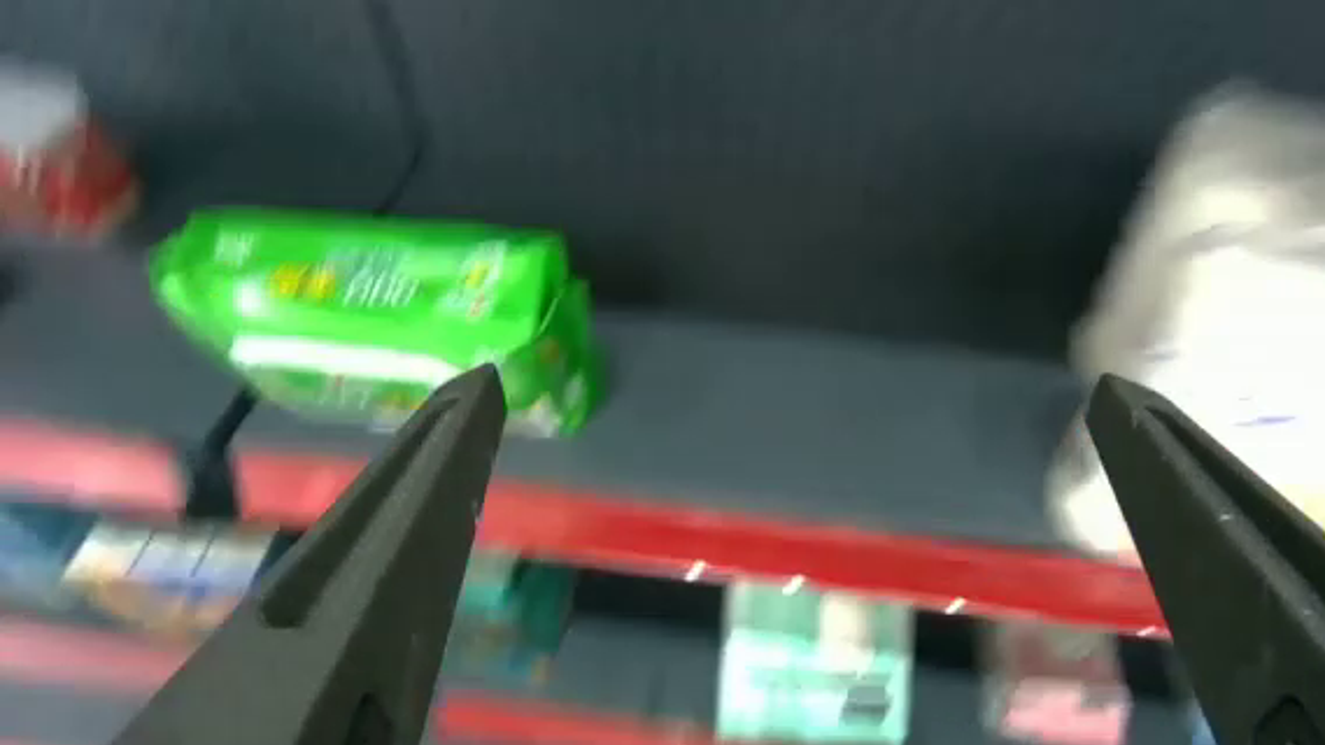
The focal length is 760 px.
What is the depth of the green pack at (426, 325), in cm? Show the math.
True size ~ 19.4 cm
Edge pixels: (165, 306), (590, 337)
Size in pixels = sqrt((590 - 165)**2 + (337 - 306)**2) = 426 px
Distance = focal length * true size / size in pixels = 760 * 19.4 / 426 = 34.6 cm
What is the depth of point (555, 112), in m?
0.549
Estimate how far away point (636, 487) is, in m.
0.404
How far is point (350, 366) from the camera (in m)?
0.353
